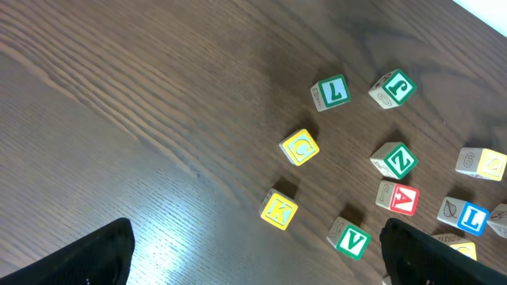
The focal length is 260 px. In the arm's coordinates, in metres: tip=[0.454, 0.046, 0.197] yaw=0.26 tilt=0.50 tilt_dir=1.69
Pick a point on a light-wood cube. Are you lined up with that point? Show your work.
Light-wood cube: pixel (481, 162)
Spot straight below the gripper: (240, 178)
Gap right in the picture ~ 0.267 m
Gap up in the picture ~ 0.023 m
Picture right, in the arm's axes = (cos(yaw), sin(yaw)) = (cos(0.26), sin(0.26)) = (0.966, 0.257)
Picture up, in the arm's axes = (-sin(yaw), cos(yaw)) = (-0.257, 0.966)
Move = gap right * picture right + gap up * picture up = 0.267 * (0.966, 0.257) + 0.023 * (-0.257, 0.966) = (0.252, 0.091) m
Goal = tip + move = (0.454, 0.046) + (0.252, 0.091) = (0.706, 0.137) m
Distance to move = sqrt(0.252**2 + 0.091**2) = 0.268 m
Lined up (within 0.02 m)? 0.268 >= 0.02, so no
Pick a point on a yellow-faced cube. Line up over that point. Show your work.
Yellow-faced cube: pixel (298, 146)
Spot straight below the gripper: (240, 178)
Gap right in the picture ~ 0.060 m
Gap up in the picture ~ 0.038 m
Picture right, in the arm's axes = (cos(yaw), sin(yaw)) = (cos(0.26), sin(0.26)) = (0.966, 0.257)
Picture up, in the arm's axes = (-sin(yaw), cos(yaw)) = (-0.257, 0.966)
Move = gap right * picture right + gap up * picture up = 0.060 * (0.966, 0.257) + 0.038 * (-0.257, 0.966) = (0.048, 0.052) m
Goal = tip + move = (0.454, 0.046) + (0.048, 0.052) = (0.502, 0.098) m
Distance to move = sqrt(0.048**2 + 0.052**2) = 0.071 m
Lined up before the move (within 0.02 m)? 0.071 >= 0.02, so no
